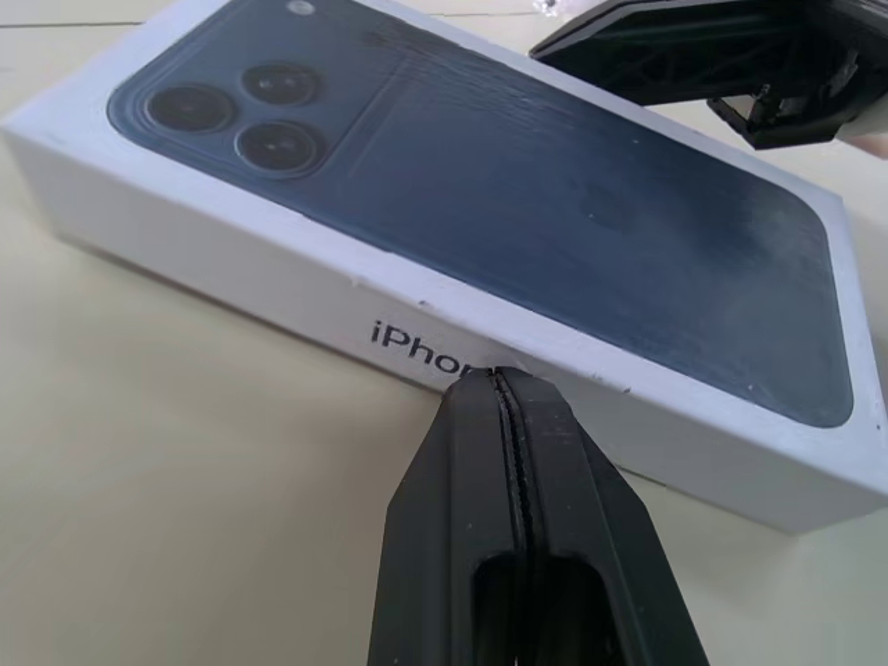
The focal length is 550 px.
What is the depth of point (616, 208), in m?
0.12
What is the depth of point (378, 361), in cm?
10.6
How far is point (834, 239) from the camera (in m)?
0.14
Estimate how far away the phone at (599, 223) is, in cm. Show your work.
Physical size ~ 15.2 cm
Edges: (178, 43), (841, 327)
Apparent size = sqrt((841 - 178)**2 + (327 - 43)**2) = 721 px
Depth = focal length * physical size / apparent size = 550 * 15.2 / 721 = 11.6 cm
